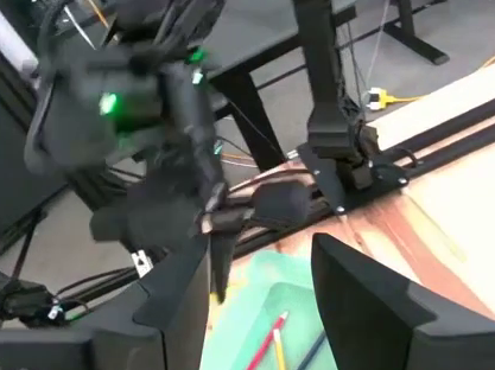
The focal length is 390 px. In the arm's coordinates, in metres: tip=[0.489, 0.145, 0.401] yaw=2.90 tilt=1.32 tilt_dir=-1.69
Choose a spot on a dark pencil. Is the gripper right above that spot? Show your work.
Dark pencil: at (310, 358)
Where the gripper would land: below the image
Offset right in the image: about -0.083 m
Offset up in the image: about 0.183 m
Image right, in the arm's axes = (cos(yaw), sin(yaw)) = (cos(2.90), sin(2.90)) = (-0.971, 0.239)
Image up, in the arm's axes = (-sin(yaw), cos(yaw)) = (-0.239, -0.971)
Move = offset right * image right + offset up * image up = -0.083 * (-0.971, 0.239) + 0.183 * (-0.239, -0.971) = (0.037, -0.198) m
Goal = tip + move = (0.489, 0.145) + (0.037, -0.198) = (0.526, -0.053) m
Length of the move = sqrt(0.037^2 + (-0.198)^2) = 0.201 m
Lined up (within 0.02 m)? 0.201 >= 0.02, so no
